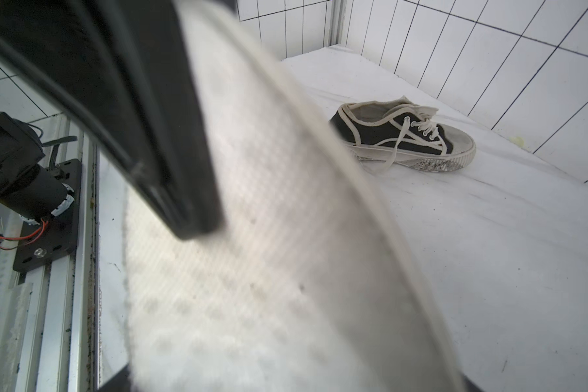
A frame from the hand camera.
### What is the full left/right, up/down, forward/back move of the jaws toward the shoe at 404,136 (centimeters)? Round it. Return JSON. Use signs: + is left and down and forward.
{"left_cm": -18, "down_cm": -1, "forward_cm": 28}

